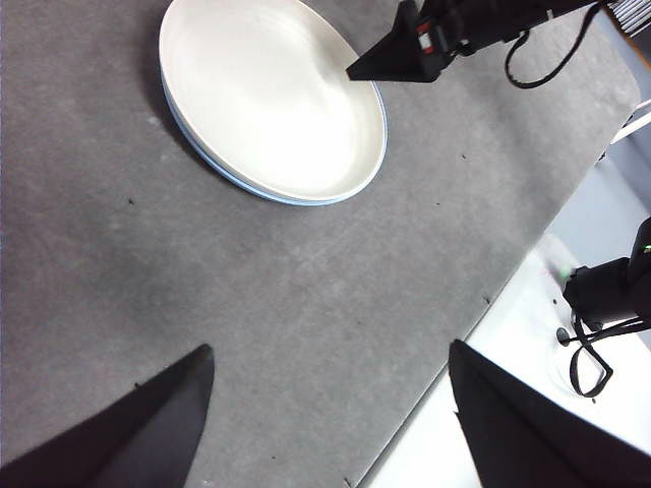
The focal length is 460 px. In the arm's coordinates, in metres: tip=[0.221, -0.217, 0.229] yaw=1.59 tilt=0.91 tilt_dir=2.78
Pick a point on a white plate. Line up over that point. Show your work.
White plate: pixel (260, 92)
Where the gripper would land: (194, 425)
Offset right in the picture ≈ 0.017 m
Offset up in the picture ≈ 0.266 m
Picture right, in the arm's axes = (cos(yaw), sin(yaw)) = (cos(1.59), sin(1.59)) = (-0.019, 1.000)
Picture up, in the arm's axes = (-sin(yaw), cos(yaw)) = (-1.000, -0.019)
Move = offset right * picture right + offset up * picture up = 0.017 * (-0.019, 1.000) + 0.266 * (-1.000, -0.019) = (-0.266, 0.012) m
New position = tip + move = (0.221, -0.217) + (-0.266, 0.012) = (-0.045, -0.205) m
Distance to move = sqrt((-0.266)^2 + 0.012^2) = 0.266 m
Already lined up (within 0.02 m)? 0.266 >= 0.02, so no
